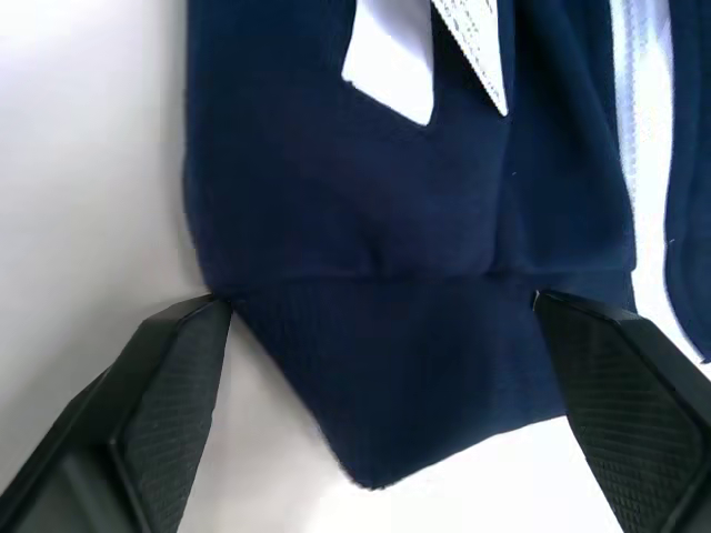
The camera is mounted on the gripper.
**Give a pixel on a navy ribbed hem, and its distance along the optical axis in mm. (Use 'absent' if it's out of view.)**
(378,368), 102 millimeters

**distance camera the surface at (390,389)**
Approximately 103 millimeters

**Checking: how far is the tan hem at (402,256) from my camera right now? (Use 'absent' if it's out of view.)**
absent

